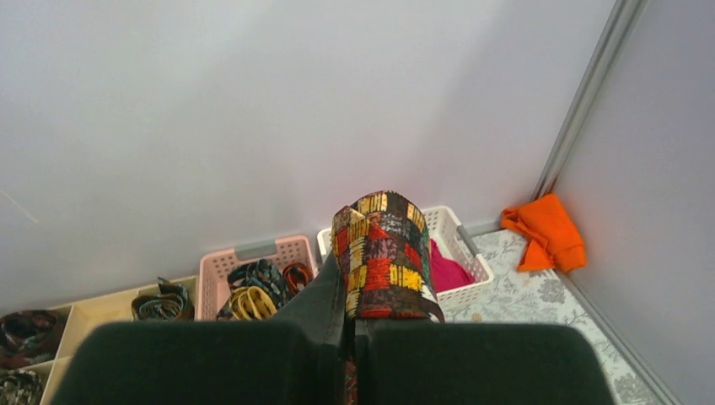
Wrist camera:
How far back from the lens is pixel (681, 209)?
0.564 metres.
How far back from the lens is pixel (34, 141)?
0.482 metres.
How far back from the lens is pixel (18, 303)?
0.656 metres.
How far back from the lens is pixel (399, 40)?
0.529 metres.
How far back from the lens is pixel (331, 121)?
0.586 metres.
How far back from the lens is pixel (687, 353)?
0.592 metres.
